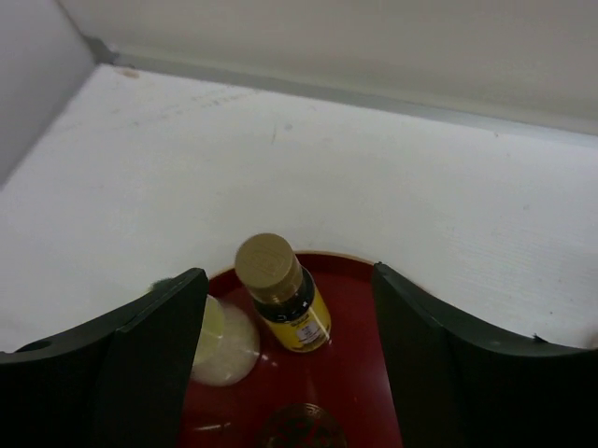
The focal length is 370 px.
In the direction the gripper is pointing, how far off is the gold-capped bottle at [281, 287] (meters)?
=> 0.007 m.
